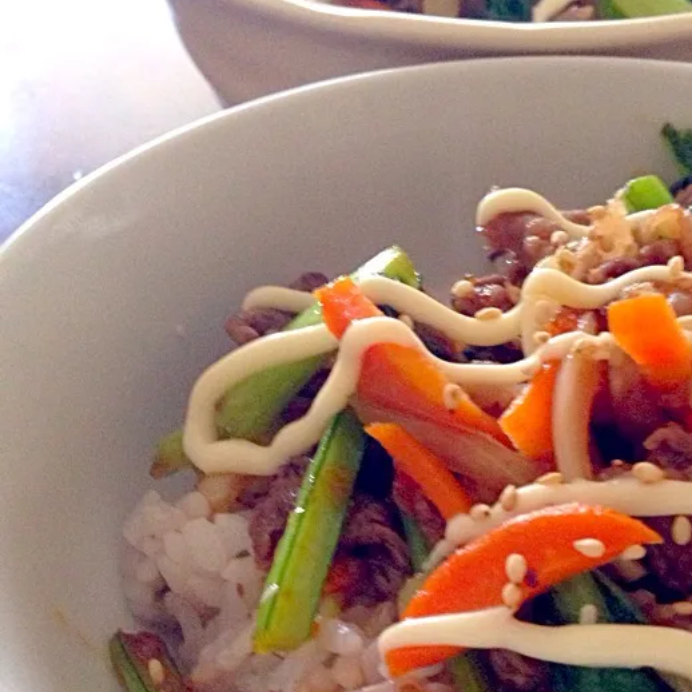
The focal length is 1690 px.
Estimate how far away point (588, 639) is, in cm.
19.3
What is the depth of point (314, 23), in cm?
27.8
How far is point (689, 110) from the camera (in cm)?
27.5
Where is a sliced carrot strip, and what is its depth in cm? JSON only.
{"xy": [539, 556], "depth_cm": 19.8}
